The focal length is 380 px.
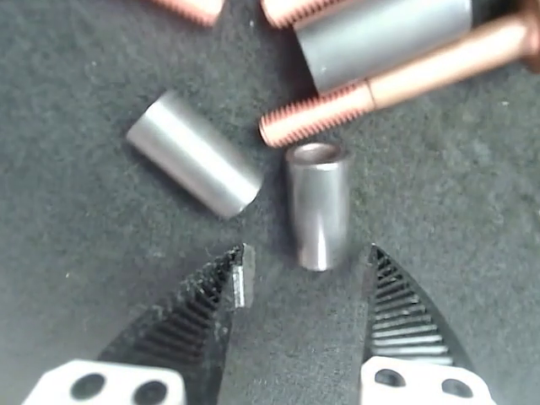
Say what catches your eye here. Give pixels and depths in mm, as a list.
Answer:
- copper-coloured bolt (396,79): 95 mm

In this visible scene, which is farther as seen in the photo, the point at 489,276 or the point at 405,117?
the point at 489,276

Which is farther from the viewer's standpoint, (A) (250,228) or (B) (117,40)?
(A) (250,228)

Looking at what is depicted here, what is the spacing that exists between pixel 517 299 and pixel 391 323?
76 mm

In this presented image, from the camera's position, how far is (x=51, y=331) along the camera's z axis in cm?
15.1

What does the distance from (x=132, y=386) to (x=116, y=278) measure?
0.236ft

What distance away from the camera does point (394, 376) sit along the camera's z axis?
3.18 inches

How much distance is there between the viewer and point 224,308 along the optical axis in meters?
0.106

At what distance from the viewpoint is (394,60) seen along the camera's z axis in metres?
0.092

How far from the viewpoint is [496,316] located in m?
0.145

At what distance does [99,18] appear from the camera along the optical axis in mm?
96

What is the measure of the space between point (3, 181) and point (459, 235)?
14.7 cm

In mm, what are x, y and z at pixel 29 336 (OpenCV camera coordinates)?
(-101, 53, 152)

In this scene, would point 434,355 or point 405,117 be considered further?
point 405,117

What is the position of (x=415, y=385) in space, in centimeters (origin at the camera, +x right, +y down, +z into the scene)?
(2.7, 3.7, 7.7)

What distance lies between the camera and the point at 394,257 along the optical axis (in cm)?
13.2

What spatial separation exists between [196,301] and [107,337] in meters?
0.073

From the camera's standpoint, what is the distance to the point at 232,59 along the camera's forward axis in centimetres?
10.1
